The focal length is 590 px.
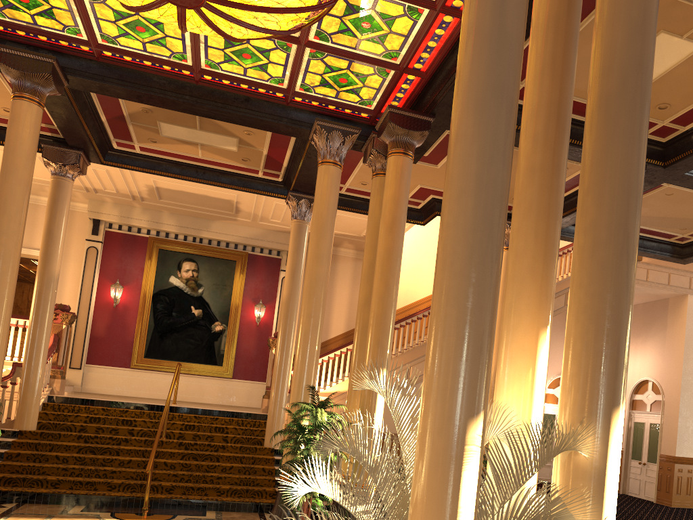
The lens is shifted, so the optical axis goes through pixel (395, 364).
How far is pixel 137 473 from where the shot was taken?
31.9ft

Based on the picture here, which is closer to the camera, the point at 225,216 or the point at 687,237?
the point at 687,237

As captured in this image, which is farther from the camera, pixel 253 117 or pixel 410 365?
pixel 410 365

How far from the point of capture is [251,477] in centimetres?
1030

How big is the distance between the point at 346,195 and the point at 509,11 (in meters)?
9.40

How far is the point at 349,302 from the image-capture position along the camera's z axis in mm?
17075

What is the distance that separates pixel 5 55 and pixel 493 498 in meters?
8.11

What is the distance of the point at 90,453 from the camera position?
10041mm

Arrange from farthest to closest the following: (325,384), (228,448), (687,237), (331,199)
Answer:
1. (325,384)
2. (687,237)
3. (228,448)
4. (331,199)

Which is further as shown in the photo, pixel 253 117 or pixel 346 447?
pixel 253 117

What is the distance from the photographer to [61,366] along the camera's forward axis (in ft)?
37.8

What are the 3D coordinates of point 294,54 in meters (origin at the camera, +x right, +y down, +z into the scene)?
(-1.28, -3.86, 7.31)

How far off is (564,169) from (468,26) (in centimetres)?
135

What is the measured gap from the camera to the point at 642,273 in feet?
50.8

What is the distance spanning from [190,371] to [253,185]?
586 centimetres

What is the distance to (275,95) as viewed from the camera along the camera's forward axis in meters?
8.36

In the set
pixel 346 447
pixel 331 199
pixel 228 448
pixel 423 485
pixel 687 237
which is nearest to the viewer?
pixel 423 485

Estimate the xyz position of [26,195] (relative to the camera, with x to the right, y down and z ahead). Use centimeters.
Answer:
(-468, -215, 747)

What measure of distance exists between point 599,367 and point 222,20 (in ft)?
17.4

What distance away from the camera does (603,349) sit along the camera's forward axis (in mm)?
3160

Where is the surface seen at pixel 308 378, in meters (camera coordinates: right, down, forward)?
(-1.19, 0.20, 8.31)

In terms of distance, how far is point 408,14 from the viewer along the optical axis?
636 cm

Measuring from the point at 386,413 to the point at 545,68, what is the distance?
9.88 metres
